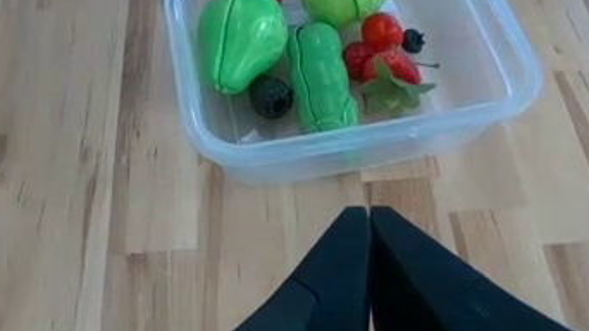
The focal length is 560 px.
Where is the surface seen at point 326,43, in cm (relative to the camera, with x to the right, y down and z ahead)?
(1.8, -6.9, 31.3)

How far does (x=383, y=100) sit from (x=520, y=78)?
77 millimetres

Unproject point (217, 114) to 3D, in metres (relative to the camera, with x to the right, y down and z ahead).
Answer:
(-0.043, -0.029, 0.321)

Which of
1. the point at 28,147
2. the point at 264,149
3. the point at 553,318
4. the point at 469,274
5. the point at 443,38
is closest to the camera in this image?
the point at 469,274

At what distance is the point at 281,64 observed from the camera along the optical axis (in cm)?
33.2

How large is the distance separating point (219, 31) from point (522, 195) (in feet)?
0.625

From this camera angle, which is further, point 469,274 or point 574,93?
point 574,93

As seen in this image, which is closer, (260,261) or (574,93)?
(260,261)

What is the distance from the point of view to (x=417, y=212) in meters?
0.301

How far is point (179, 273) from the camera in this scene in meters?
0.280

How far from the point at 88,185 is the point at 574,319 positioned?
0.848 feet

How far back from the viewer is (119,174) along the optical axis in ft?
0.994

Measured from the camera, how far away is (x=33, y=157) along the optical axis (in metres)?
0.305

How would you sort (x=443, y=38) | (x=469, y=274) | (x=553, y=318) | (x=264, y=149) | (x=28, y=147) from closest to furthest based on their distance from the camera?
1. (x=469, y=274)
2. (x=264, y=149)
3. (x=553, y=318)
4. (x=28, y=147)
5. (x=443, y=38)

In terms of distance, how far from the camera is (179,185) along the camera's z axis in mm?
302

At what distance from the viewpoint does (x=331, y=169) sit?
30.6cm

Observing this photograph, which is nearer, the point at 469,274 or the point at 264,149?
the point at 469,274

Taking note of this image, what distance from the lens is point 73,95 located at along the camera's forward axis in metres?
0.325

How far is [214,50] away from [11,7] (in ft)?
0.490

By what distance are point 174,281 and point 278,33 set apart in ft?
0.463

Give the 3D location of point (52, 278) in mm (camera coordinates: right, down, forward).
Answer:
(-116, 54, 276)

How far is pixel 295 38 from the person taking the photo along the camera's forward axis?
1.048 feet

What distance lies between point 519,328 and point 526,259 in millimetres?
252
